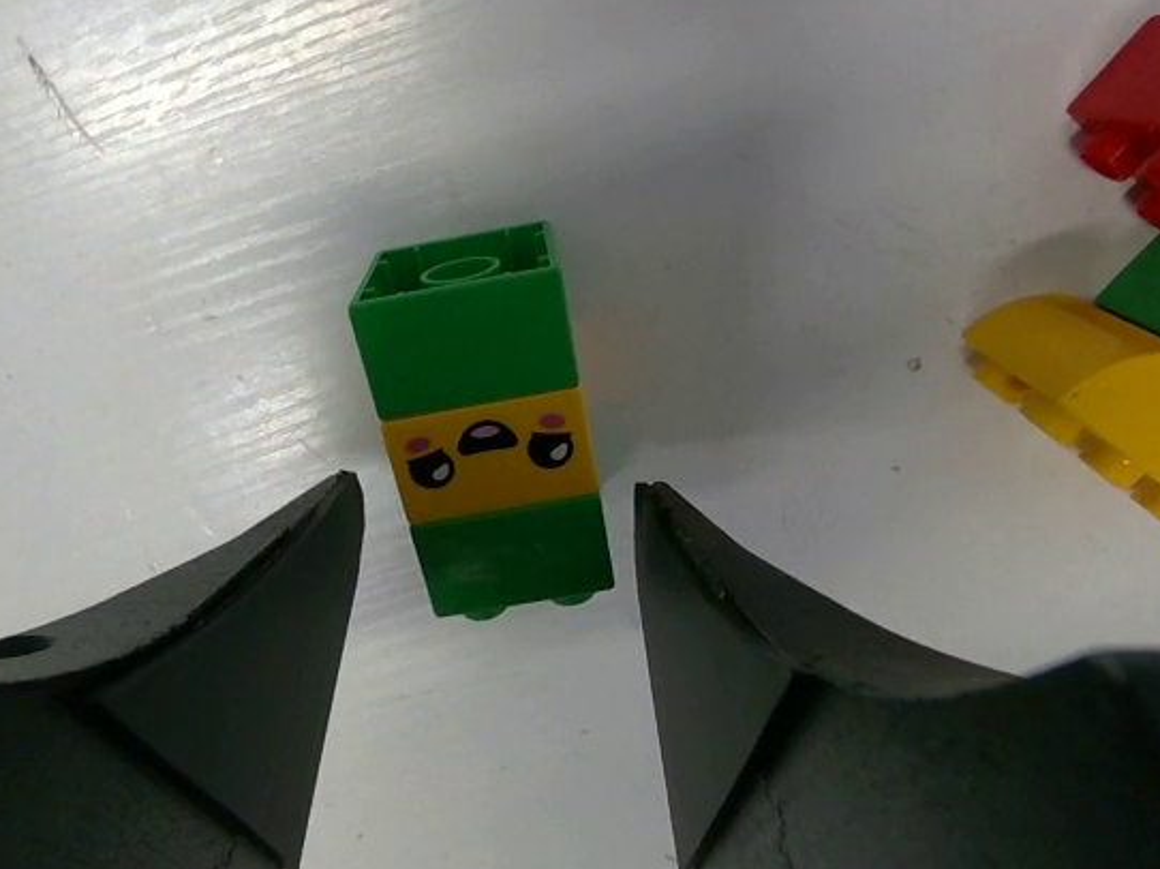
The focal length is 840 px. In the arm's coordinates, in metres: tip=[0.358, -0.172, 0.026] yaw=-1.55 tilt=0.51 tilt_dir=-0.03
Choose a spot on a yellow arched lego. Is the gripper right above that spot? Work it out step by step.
Yellow arched lego: at (1126, 399)
Spot straight below the gripper: (494, 494)
Error right in the image ≈ 0.100 m
Error up in the image ≈ 0.023 m
Image right, in the arm's axes = (cos(yaw), sin(yaw)) = (cos(-1.55), sin(-1.55)) = (0.021, -1.000)
Image up, in the arm's axes = (-sin(yaw), cos(yaw)) = (1.000, 0.021)
Move = error right × image right + error up × image up = 0.100 × (0.021, -1.000) + 0.023 × (1.000, 0.021) = (0.025, -0.100) m
Goal = tip + move = (0.358, -0.172) + (0.025, -0.100) = (0.383, -0.272) m
Distance to move = √(0.025² + (-0.100)²) = 0.103 m
Lined up (within 0.02 m)? 0.103 ≥ 0.02, so no
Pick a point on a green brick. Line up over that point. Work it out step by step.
Green brick: at (461, 319)
Spot straight below the gripper: (494, 494)
Error right in the image ≈ -0.003 m
Error up in the image ≈ 0.037 m
Image right, in the arm's axes = (cos(yaw), sin(yaw)) = (cos(-1.55), sin(-1.55)) = (0.021, -1.000)
Image up, in the arm's axes = (-sin(yaw), cos(yaw)) = (1.000, 0.021)
Move = error right × image right + error up × image up = -0.003 × (0.021, -1.000) + 0.037 × (1.000, 0.021) = (0.037, 0.004) m
Goal = tip + move = (0.358, -0.172) + (0.037, 0.004) = (0.395, -0.168) m
Distance to move = √(0.037² + 0.004²) = 0.037 m
Lined up before moving (within 0.02 m)? 0.037 ≥ 0.02, so no
